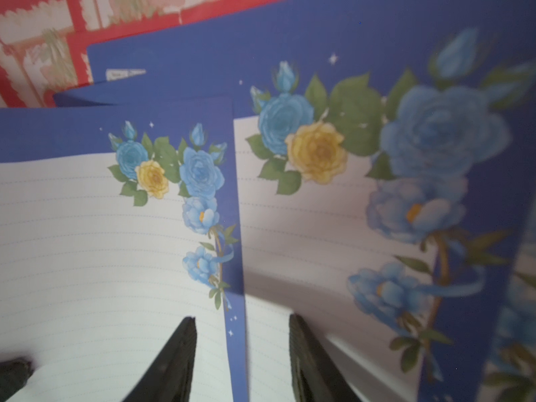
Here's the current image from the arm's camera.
Prompt: From the jaws, how far left or right is the stationery paper @ <89, 236>?
Response: left by 8.8 centimetres

Prompt: wrist view, how much up or down to line the jaws with the stationery paper @ <89, 236>?
Response: up by 1.5 centimetres

Prompt: Work out how far the stationery paper @ <89, 236> is from the camera's viewpoint.
Response: around 12.6 centimetres

